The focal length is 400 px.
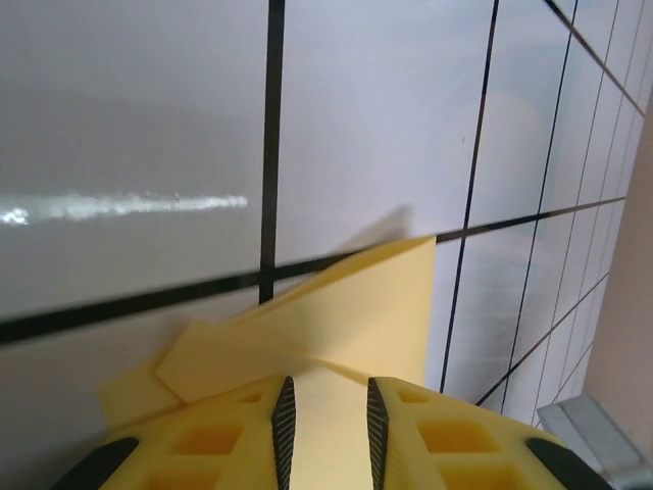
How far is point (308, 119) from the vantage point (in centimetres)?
8.7

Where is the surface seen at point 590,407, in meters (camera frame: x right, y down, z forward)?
(0.110, 0.067, 0.166)

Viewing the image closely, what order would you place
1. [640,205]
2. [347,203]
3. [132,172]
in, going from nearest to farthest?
[132,172]
[347,203]
[640,205]

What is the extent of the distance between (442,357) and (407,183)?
0.084 m

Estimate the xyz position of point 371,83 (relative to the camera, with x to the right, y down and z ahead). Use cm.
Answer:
(1.2, -4.1, 10.0)

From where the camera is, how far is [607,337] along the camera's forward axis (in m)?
0.614

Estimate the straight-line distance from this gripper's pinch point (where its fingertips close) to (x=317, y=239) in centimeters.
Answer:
3.6

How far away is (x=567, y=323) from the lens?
1.243 feet

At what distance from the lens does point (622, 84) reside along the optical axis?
34.6 cm

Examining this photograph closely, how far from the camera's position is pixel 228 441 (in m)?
0.070

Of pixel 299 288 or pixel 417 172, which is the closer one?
pixel 299 288

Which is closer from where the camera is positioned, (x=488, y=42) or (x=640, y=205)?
(x=488, y=42)

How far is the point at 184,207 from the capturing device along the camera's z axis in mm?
70

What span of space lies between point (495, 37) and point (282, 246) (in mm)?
119

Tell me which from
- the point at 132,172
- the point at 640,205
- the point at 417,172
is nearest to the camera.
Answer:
the point at 132,172

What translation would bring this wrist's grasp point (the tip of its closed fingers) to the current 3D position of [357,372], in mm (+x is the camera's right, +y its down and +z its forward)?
(8, 2, 22)

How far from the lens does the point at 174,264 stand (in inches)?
2.79

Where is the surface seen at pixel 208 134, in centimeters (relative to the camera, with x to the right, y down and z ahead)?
(-2.0, -2.0, 7.1)

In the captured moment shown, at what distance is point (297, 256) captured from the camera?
0.093 meters

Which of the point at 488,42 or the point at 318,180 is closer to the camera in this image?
the point at 318,180

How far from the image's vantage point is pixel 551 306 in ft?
1.017

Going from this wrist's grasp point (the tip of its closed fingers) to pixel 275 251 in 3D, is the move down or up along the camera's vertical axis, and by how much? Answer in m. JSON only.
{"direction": "up", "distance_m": 0.033}

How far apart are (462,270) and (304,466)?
98 mm

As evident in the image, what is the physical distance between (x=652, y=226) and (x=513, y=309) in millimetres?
488

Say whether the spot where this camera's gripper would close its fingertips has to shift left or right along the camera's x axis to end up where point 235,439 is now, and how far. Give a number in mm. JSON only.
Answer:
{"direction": "left", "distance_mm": 17}

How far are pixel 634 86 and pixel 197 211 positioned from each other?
19.03 inches
